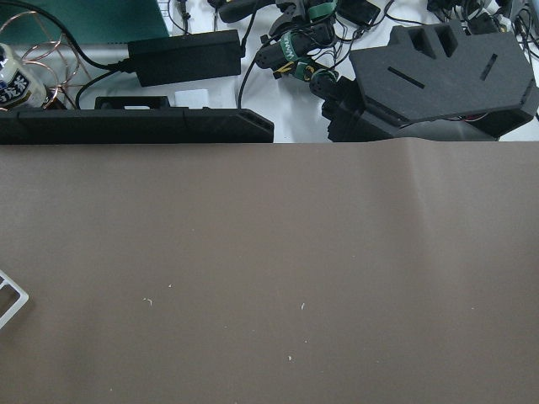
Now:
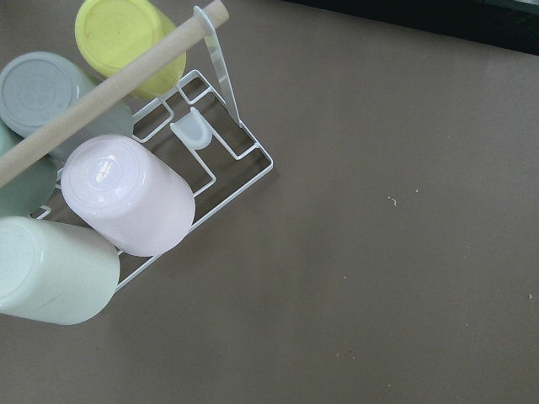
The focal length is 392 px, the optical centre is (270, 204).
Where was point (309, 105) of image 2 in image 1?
[59, 231]
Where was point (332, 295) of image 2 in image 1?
out of view
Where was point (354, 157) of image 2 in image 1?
[107, 269]
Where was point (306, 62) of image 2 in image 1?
[54, 193]
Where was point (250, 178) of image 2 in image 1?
[6, 315]
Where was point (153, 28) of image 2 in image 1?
out of view
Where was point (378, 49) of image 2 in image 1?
[119, 167]
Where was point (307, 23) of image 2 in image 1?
[52, 159]
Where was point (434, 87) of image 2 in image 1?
[173, 188]
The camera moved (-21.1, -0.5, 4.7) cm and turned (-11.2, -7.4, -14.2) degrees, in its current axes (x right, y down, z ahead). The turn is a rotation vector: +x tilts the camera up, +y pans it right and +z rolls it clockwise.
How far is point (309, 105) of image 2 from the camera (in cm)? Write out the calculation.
Match in image 1: (59, 231)
Lens distortion: small
Corrected for the turn = (59, 231) rotated by (11.2, 7.4, 14.2) degrees = (126, 111)
Shift in x = 126 − 309 = -183 px
Pixels from centre = 126 − 270 = -144 px
Depth = (focal length × move right − pixels from centre × move ahead) / shift = (392 × (-21.1) − (-144) × 4.7) / (-183) = (-8271.2 − (-676.8)) / (-183) = -7594.4 / (-183) = 41.5 cm
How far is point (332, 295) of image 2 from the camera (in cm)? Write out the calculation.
Match in image 1: out of view, so can't triangulate
Estimated depth ≈ 38.4 cm
